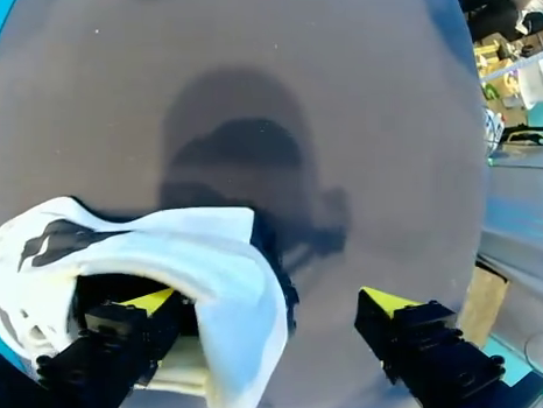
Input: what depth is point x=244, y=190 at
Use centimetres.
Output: ~17 cm
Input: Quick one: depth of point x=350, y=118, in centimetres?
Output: ~17 cm
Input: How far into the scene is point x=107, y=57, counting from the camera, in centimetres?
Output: ~15 cm
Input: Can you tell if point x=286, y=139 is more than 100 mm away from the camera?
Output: Yep
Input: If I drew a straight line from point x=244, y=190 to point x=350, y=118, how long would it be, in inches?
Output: ~4 in
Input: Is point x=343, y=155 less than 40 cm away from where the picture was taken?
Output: Yep
